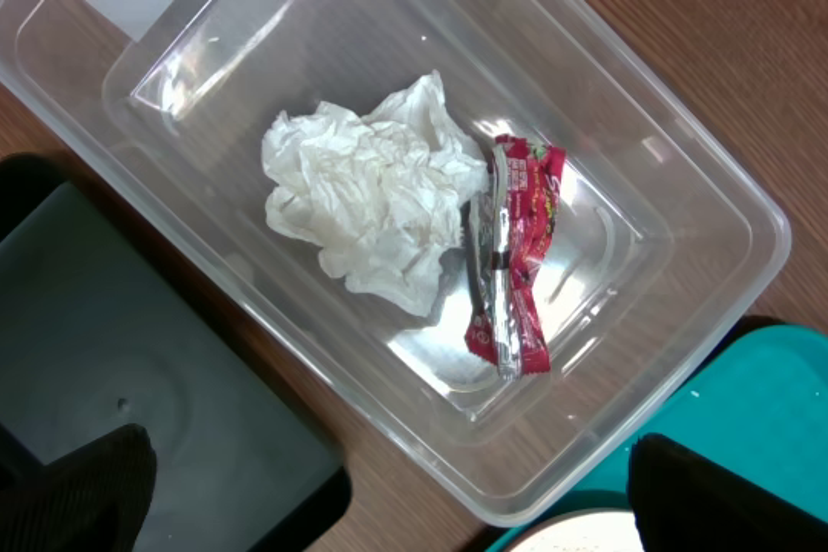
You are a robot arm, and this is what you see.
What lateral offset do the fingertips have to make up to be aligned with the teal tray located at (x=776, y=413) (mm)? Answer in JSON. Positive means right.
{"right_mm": 251}
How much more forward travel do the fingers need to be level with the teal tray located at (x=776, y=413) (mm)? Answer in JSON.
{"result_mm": 182}
